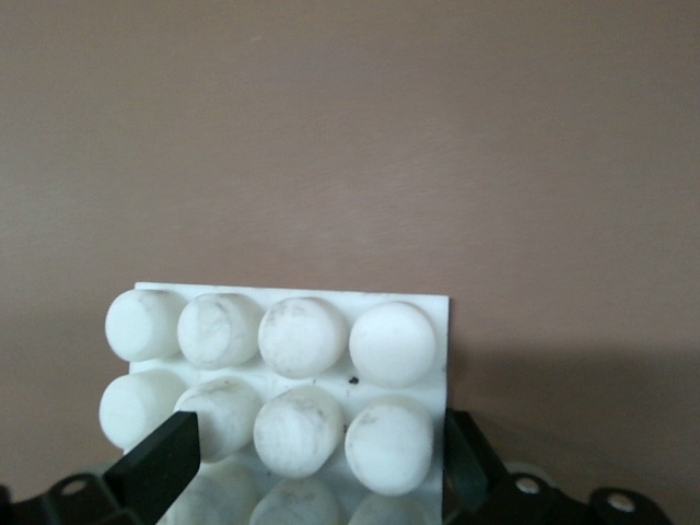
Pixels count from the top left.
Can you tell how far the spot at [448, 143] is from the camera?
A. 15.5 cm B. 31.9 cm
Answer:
A
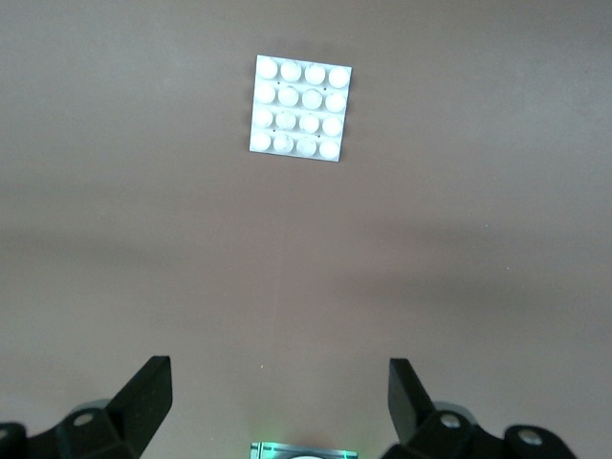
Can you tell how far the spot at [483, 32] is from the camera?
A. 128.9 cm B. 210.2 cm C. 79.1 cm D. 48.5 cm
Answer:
D
